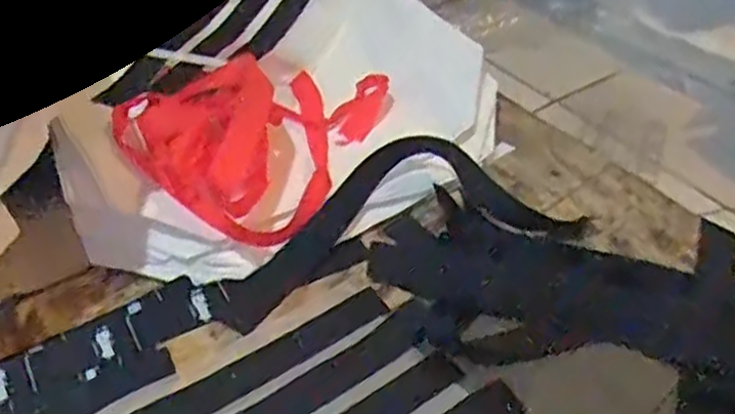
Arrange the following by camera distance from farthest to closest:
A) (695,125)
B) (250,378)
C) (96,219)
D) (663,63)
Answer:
(663,63) → (695,125) → (96,219) → (250,378)

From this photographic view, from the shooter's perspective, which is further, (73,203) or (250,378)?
(73,203)

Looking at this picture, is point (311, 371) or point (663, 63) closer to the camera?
point (311, 371)

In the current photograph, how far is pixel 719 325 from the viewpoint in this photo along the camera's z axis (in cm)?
46.4

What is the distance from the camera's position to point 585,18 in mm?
1689

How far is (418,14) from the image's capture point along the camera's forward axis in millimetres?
687

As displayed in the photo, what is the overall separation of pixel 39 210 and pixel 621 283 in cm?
40.1

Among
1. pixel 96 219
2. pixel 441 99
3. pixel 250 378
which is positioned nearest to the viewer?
pixel 250 378

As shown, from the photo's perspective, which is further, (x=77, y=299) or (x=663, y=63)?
(x=663, y=63)

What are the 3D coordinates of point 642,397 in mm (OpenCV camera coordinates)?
(158, 109, 432)

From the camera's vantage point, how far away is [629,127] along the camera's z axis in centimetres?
152.5

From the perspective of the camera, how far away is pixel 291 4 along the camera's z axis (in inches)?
27.79

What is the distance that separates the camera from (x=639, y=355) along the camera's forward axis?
453 mm

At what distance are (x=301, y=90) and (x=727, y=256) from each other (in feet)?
1.14

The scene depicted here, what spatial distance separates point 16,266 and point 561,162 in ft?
1.32

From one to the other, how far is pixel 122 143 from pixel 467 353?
28.8cm

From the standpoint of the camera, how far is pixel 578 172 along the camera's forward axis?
57.1 cm

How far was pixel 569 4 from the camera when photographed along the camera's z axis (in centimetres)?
169.8

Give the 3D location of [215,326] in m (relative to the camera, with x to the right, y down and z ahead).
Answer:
(-0.097, 0.076, 0.480)

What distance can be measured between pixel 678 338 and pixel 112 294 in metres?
0.36

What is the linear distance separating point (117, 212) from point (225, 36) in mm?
230

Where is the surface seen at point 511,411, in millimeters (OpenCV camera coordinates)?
(83, 117, 432)

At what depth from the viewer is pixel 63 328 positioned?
482mm
